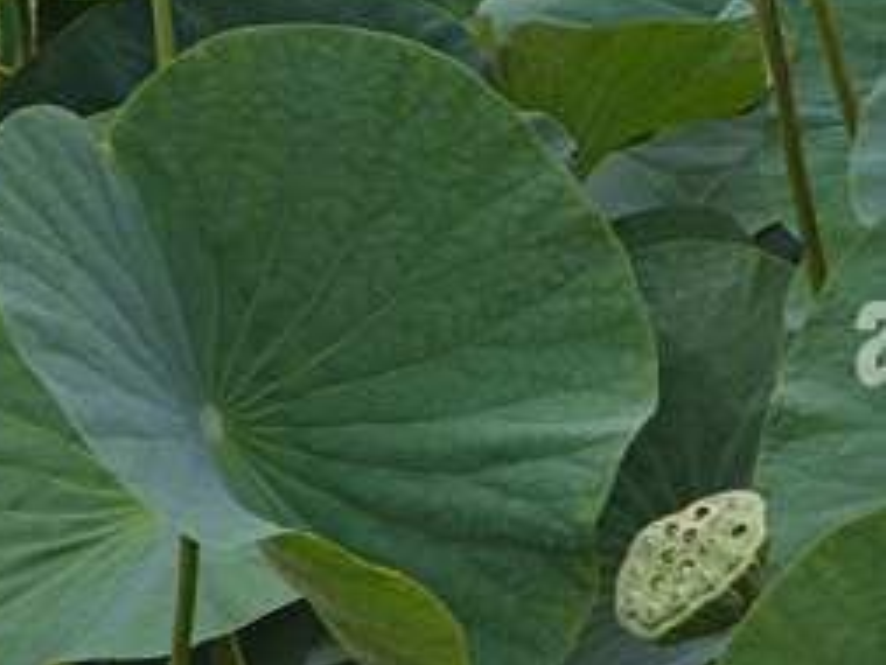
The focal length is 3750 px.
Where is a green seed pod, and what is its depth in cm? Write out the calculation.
Pixel: (695, 568)
Edge pixels: (625, 628), (765, 505)
Size in pixels = √((765 − 625)² + (628 − 505)²) = 186 px
Actual size ≈ 10.2 cm
Distance from the camera = focal length × actual size ÷ size in pixels = 3750 × 10.2 ÷ 186 = 205.6 cm
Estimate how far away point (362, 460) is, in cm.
222.7
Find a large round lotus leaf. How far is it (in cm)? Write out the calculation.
Pixel: (330, 320)
Edge pixels: (15, 117), (604, 495)
Size in pixels = √((604 − 15)² + (495 − 117)²) = 700 px
Actual size ≈ 41.7 cm
Distance from the camera = focal length × actual size ÷ size in pixels = 3750 × 41.7 ÷ 700 = 223.4 cm
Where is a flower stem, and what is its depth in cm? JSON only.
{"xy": [162, 54], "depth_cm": 245.0}
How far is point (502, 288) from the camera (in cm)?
224.5
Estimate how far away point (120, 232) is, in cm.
222.5
